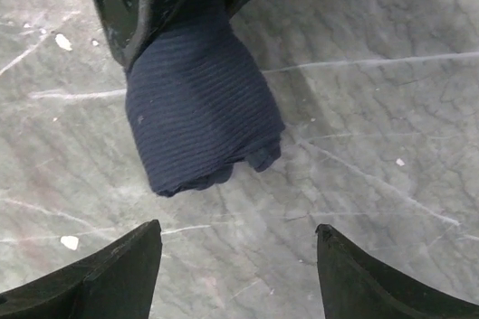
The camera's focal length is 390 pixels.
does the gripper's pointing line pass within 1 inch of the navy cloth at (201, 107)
nope
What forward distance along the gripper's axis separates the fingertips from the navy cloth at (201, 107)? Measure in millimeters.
24 millimeters
